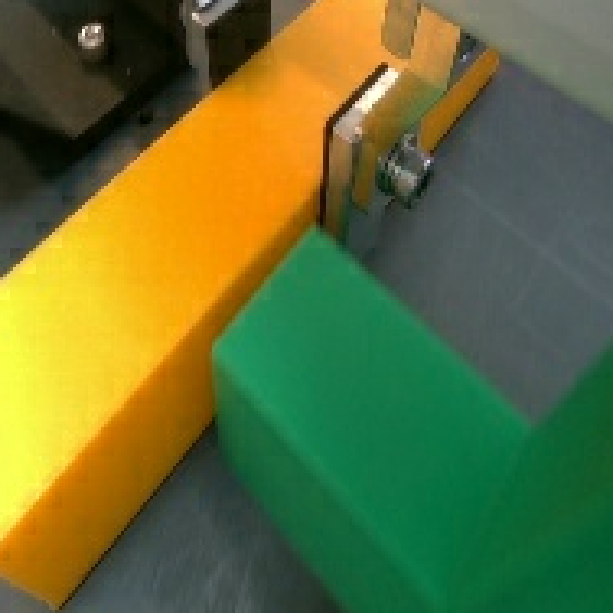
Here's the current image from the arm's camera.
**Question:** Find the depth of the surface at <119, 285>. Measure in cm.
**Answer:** The depth is 10.4 cm.

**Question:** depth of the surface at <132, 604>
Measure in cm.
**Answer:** It's about 11.5 cm away.

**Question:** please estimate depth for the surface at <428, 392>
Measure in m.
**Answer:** I'd say 0.092 m.

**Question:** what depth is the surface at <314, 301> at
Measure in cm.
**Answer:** I'd say 9.9 cm.

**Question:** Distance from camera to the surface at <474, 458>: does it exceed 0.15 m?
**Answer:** no

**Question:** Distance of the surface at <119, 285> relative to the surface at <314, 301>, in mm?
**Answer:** Roughly 41 mm.

